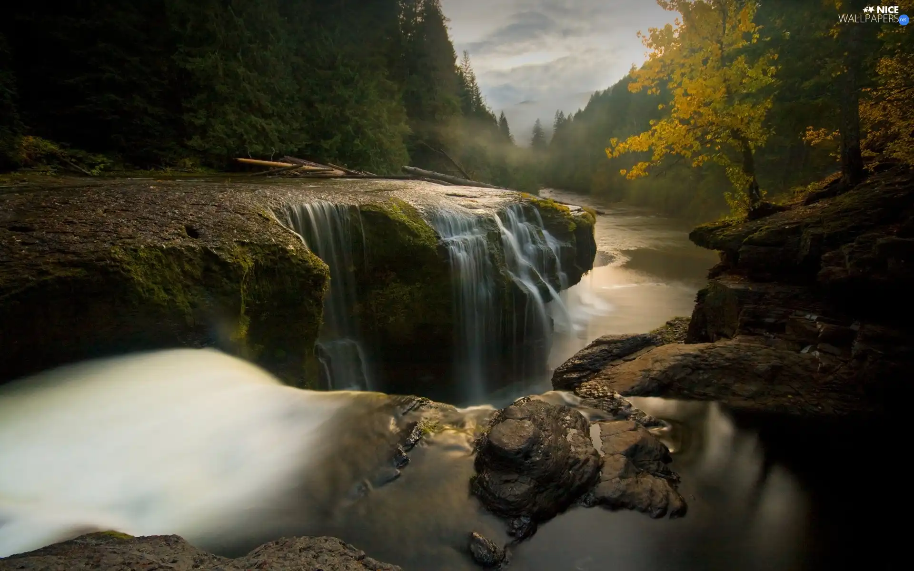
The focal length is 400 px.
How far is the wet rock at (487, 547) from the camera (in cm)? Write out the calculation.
Endpoints: (469, 537), (505, 559)
Actual span ≈ 28.2 cm
Apparent span = √((505 − 469)² + (559 − 537)²) = 42 px
Distance = focal length × actual span ÷ apparent span = 400 × 28.2 ÷ 42 = 268.6 cm
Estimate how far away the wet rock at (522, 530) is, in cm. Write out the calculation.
Endpoints: (507, 528), (537, 528)
Actual span ≈ 21.0 cm
Apparent span = 537 − 507 = 30 px
Distance = focal length × actual span ÷ apparent span = 400 × 21.0 ÷ 30 = 280.0 cm
